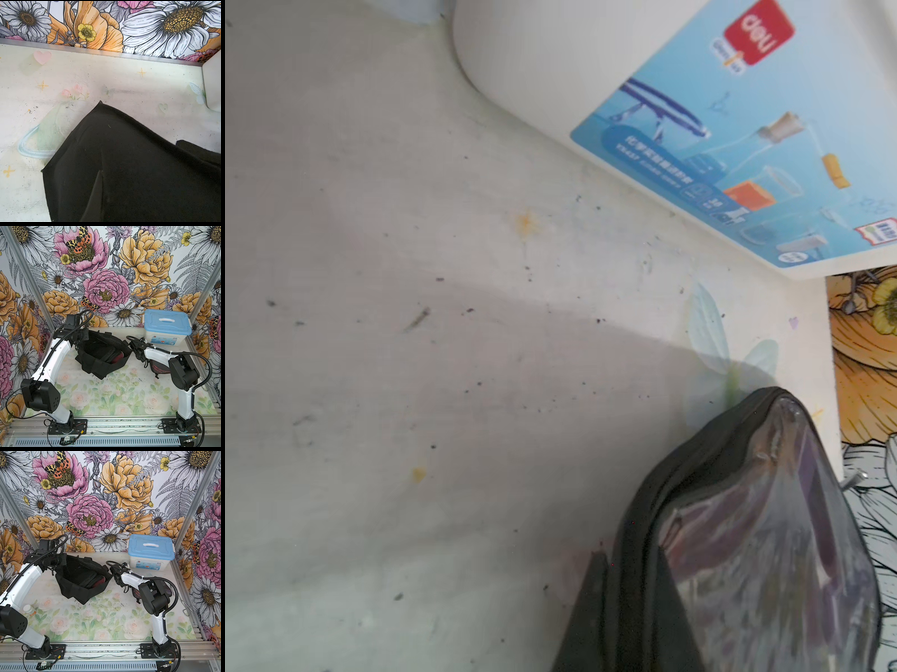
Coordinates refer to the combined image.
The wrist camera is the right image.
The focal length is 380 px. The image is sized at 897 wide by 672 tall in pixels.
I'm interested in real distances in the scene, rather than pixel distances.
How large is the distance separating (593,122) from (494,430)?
0.124 metres

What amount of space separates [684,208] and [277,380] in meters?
0.192

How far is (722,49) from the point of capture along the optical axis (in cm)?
11.3

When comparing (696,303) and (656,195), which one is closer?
(656,195)

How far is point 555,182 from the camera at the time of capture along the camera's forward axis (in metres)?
0.183

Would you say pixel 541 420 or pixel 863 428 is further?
pixel 863 428

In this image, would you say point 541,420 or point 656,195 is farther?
point 656,195

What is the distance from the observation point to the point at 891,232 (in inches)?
7.18

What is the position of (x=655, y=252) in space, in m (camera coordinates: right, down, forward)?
(0.056, -0.045, 0.212)

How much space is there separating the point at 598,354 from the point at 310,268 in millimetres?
112

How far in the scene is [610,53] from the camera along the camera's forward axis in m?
0.126

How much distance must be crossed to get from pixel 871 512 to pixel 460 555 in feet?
1.449

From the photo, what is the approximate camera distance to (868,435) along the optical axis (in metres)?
0.357

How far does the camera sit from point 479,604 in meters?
0.143

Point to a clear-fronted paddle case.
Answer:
[763,553]

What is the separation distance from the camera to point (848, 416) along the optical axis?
375mm

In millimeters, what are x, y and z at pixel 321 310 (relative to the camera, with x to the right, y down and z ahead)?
(-73, -7, 134)

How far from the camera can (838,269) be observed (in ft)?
0.799
